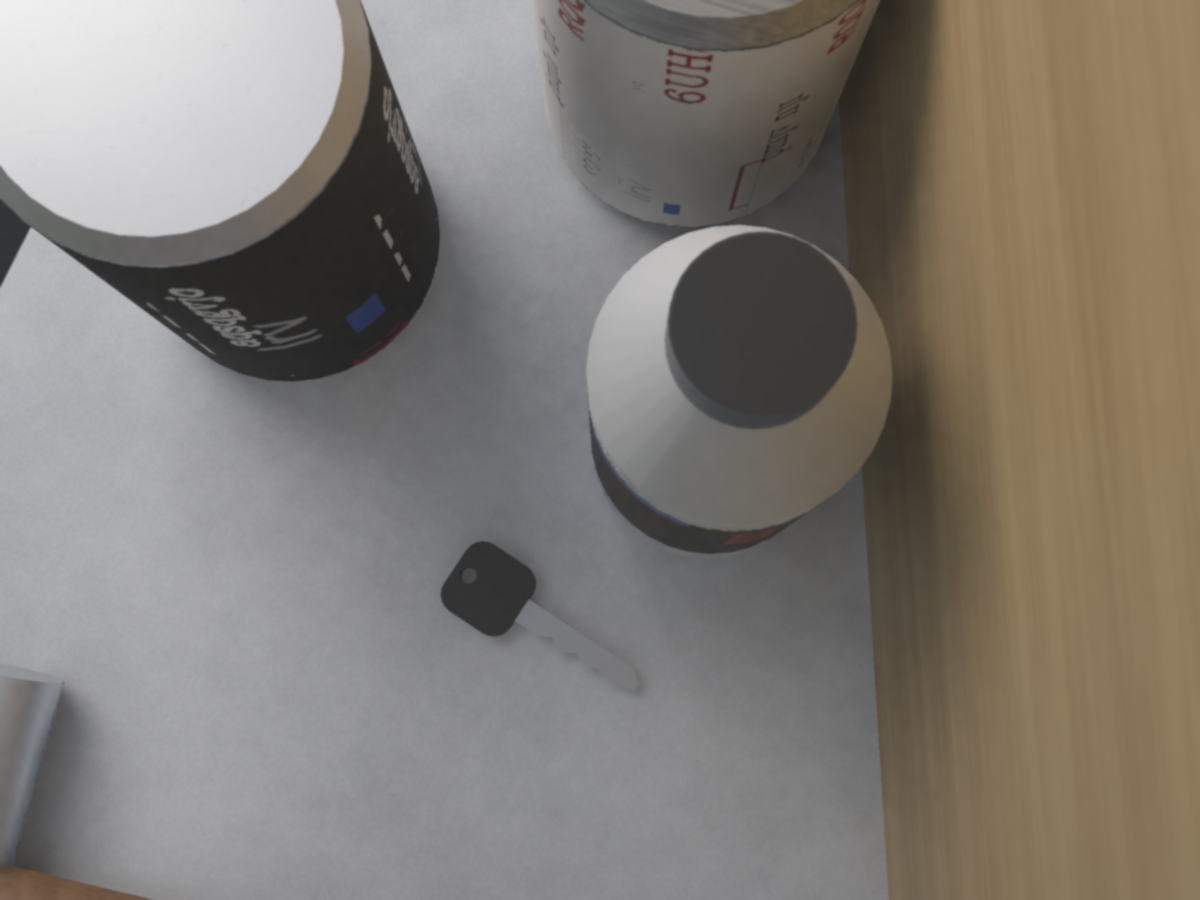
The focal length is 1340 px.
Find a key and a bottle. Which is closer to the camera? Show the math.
Key: at (512, 604), depth ~ 32.8 cm
Bottle: at (732, 388), depth ~ 21.1 cm
Compare the depths: 21.1 < 32.8
Answer: bottle
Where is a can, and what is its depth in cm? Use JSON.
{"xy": [223, 171], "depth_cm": 23.3}
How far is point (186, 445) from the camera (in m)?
0.337
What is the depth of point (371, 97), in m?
0.242
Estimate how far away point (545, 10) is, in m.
0.268
